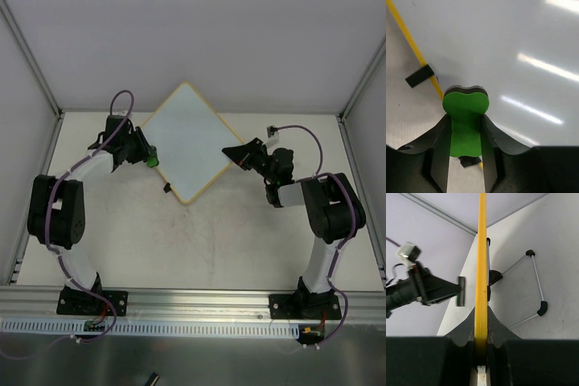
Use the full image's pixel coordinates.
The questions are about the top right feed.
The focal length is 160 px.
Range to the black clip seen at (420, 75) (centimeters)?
19.1 cm

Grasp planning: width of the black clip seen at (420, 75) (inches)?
0.6 in

